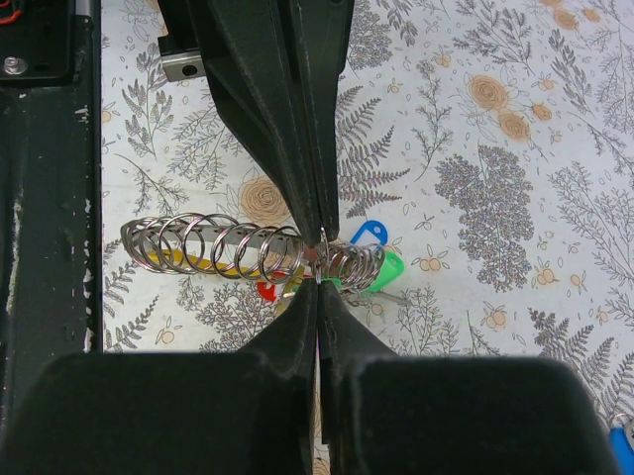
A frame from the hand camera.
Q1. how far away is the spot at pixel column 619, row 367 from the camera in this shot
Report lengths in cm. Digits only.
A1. 28.6

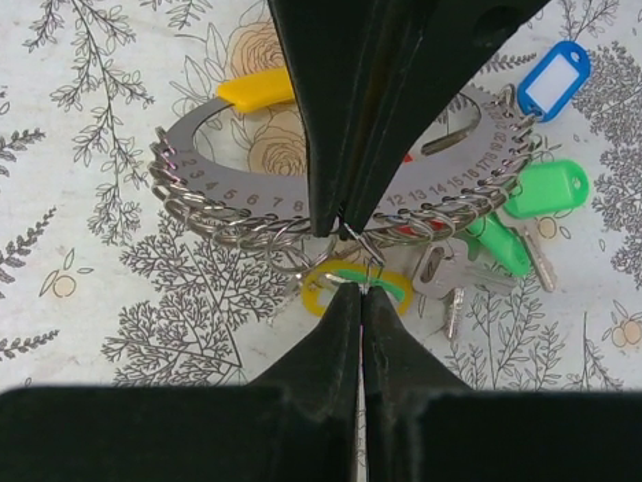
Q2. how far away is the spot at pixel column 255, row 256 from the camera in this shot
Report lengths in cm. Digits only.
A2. 20.7

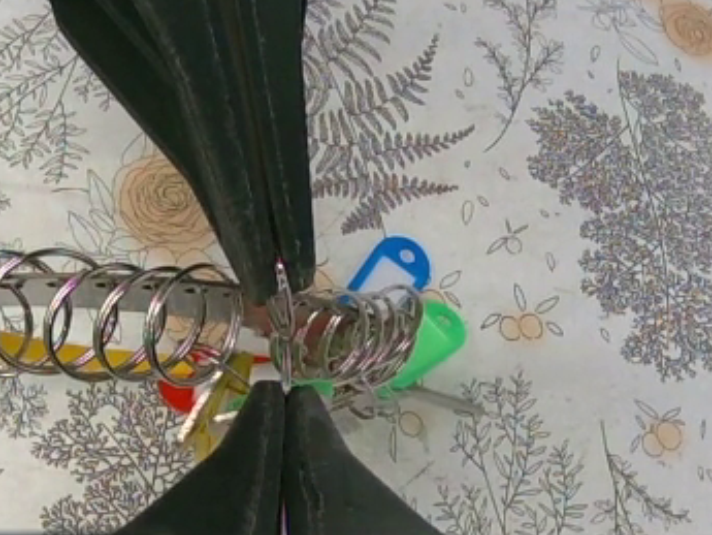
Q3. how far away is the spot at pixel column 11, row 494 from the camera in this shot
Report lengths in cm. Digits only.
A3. 23.4

